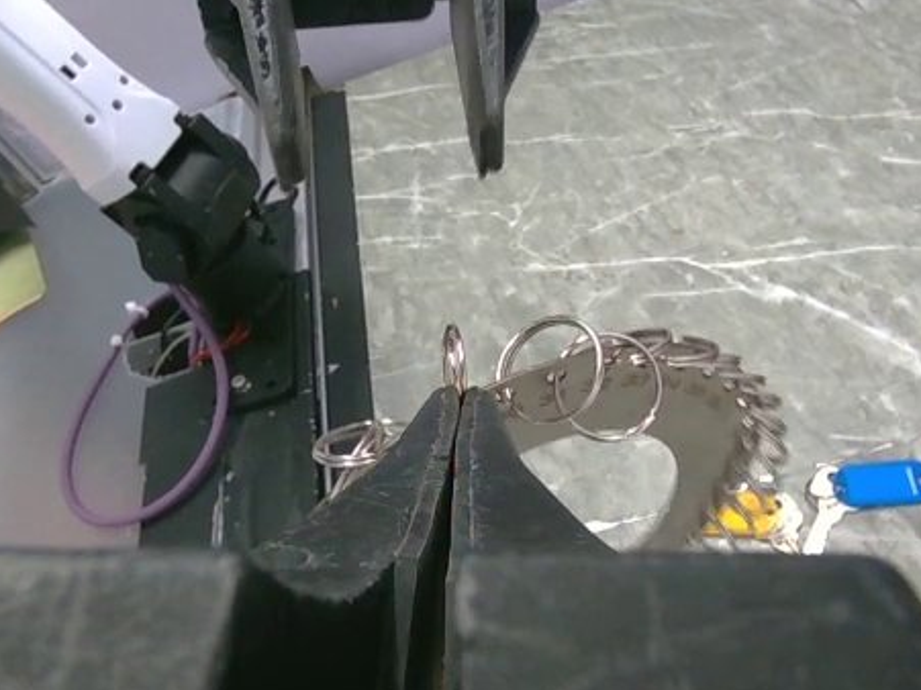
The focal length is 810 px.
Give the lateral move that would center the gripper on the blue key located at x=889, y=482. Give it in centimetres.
right by 20.2 centimetres
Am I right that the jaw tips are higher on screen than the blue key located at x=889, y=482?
yes
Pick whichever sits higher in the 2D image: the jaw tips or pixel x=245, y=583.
the jaw tips
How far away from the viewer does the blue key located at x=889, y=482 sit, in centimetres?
about 39.4 centimetres
